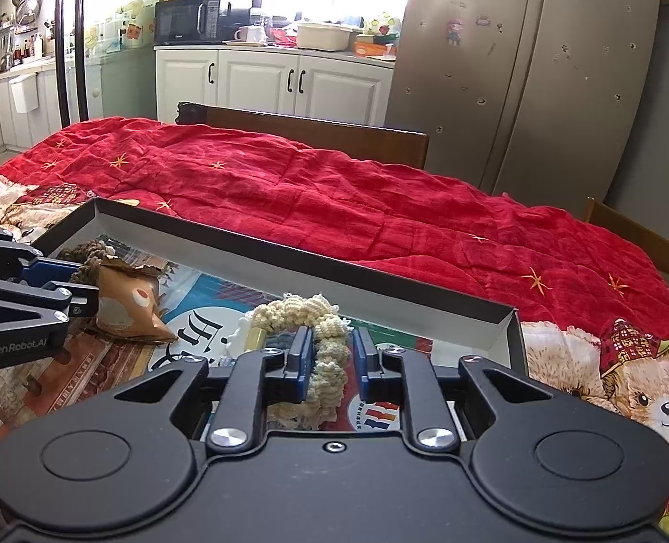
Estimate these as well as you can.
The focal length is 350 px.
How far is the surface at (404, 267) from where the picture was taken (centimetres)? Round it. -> 27 cm
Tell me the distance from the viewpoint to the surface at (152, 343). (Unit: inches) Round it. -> 7 in
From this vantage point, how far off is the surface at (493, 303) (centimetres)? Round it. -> 20 cm
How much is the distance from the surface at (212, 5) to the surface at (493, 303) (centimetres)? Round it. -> 188 cm
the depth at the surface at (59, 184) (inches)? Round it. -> 12 in
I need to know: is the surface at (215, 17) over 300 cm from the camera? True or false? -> False
